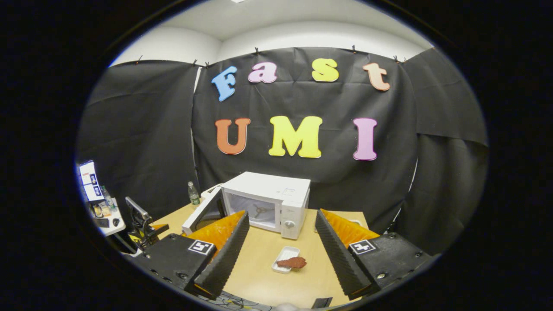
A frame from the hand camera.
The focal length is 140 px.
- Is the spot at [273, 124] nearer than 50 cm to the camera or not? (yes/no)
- No.
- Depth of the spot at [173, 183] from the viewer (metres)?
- Somewhere near 0.891 m.
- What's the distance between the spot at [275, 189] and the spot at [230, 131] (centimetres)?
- Estimated: 66.6 cm.
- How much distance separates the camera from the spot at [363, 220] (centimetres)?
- That's 63.7 cm.
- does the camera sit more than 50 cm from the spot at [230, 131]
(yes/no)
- Yes.
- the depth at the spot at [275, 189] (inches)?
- The depth is 24.7 in.
